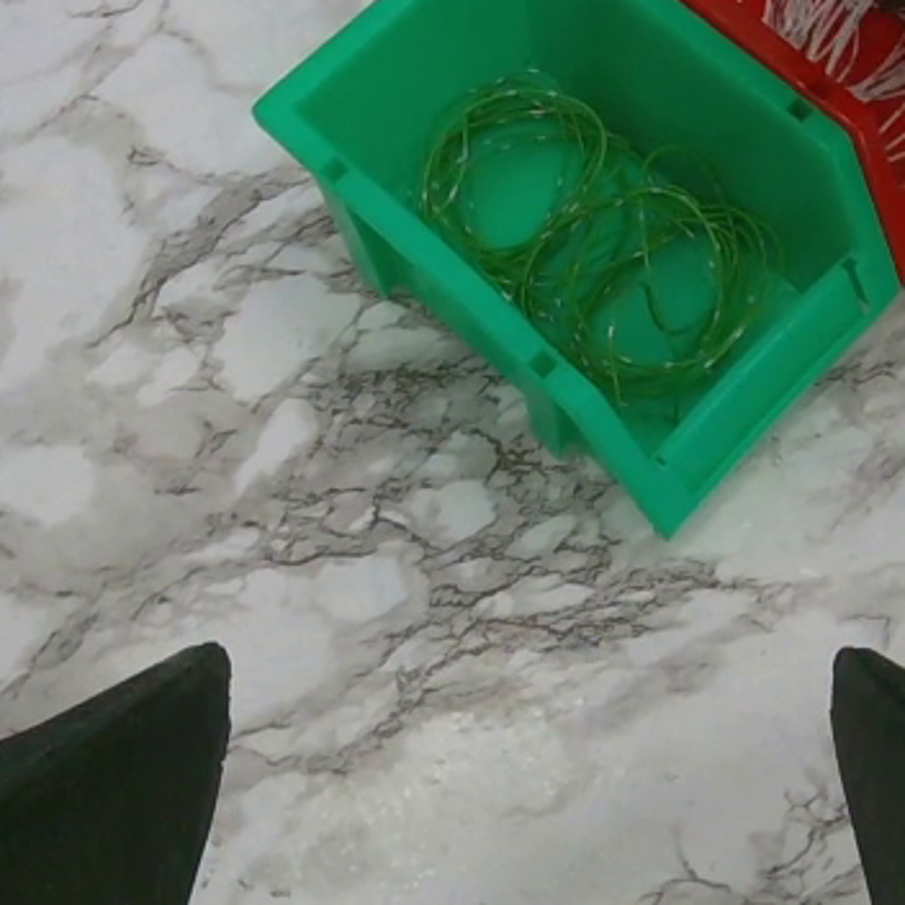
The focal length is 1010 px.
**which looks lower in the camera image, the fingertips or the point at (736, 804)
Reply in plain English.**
The point at (736, 804) is lower in the camera image.

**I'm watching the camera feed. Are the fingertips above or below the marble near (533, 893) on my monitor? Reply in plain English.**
The fingertips appear above the marble near (533, 893) in the photo.

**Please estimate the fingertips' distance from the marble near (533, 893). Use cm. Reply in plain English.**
21.0 cm in a straight line.

